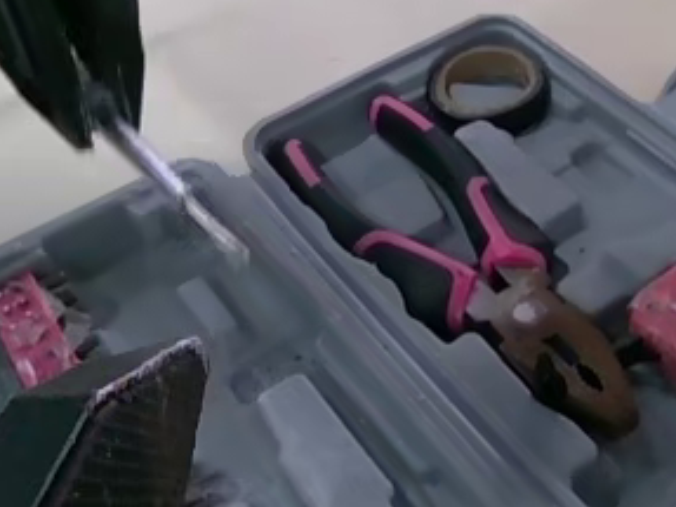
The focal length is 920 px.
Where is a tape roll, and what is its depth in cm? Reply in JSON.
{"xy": [479, 83], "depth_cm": 34.4}
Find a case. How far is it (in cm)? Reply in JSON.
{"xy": [401, 496], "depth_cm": 24.1}
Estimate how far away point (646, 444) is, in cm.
24.8
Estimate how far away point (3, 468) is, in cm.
6.7
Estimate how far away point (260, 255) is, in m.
0.292
